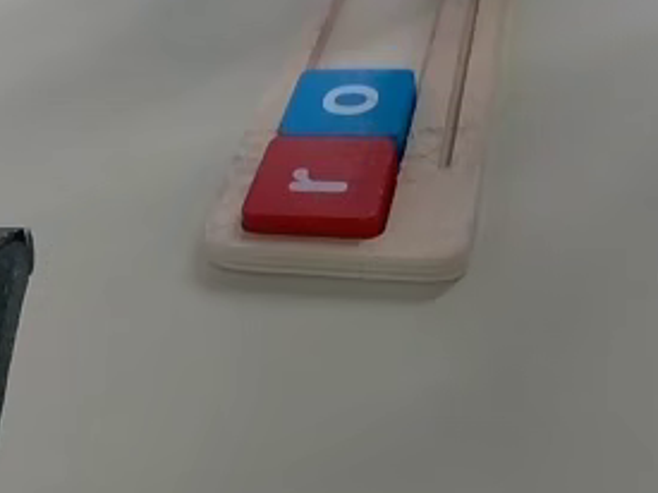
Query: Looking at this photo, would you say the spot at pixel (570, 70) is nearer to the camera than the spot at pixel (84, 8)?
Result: Yes.
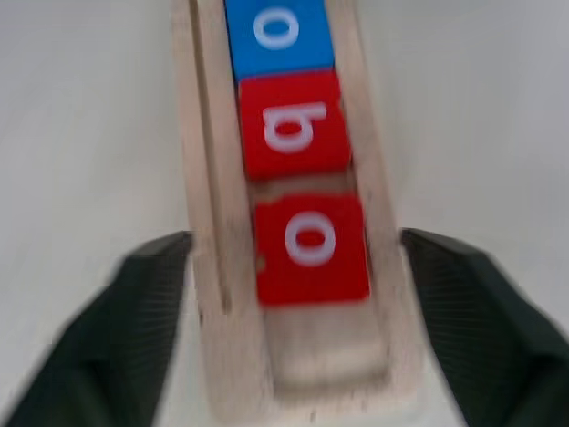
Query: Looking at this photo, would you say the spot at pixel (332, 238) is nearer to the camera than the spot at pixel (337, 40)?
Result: Yes.
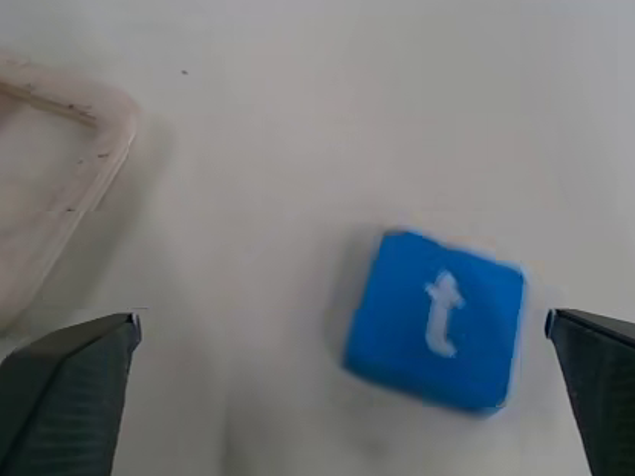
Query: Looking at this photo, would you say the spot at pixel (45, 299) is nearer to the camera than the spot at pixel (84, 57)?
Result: Yes.
